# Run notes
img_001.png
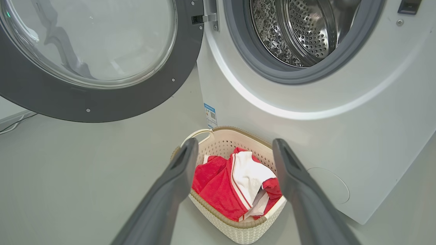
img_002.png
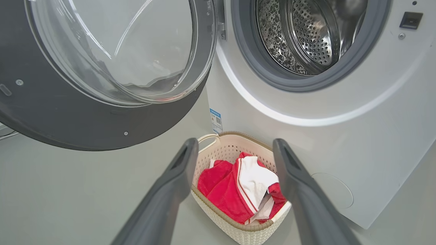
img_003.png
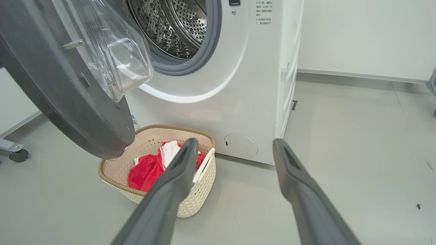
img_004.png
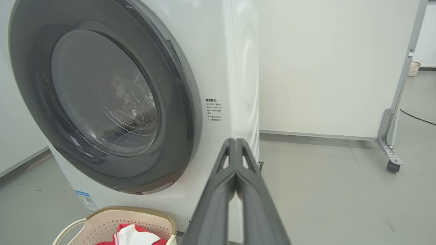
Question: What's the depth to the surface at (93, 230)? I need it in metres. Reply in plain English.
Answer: Estimated at 0.521 m.

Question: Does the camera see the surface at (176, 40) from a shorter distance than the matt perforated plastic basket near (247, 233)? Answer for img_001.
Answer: nope

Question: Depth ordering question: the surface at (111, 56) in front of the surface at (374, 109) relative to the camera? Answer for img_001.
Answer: nope

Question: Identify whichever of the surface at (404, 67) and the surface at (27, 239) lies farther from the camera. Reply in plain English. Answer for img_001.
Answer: The surface at (27, 239) is the more distant one.

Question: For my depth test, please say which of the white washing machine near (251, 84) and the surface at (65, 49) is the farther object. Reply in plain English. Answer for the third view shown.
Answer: It would be the white washing machine near (251, 84).

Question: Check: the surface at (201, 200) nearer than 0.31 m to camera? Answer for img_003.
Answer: nope

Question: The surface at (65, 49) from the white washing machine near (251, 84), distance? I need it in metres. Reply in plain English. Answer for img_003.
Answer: About 0.332 m, straight-line.

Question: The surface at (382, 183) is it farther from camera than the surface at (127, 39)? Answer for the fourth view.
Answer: yep

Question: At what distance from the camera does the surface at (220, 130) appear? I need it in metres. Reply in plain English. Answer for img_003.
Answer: Looks like 0.565 m.

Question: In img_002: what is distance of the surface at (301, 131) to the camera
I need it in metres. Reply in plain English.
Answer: Depth: 0.440 m.

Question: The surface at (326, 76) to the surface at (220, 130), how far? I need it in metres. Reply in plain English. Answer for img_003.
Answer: Best guess: 0.812 m.

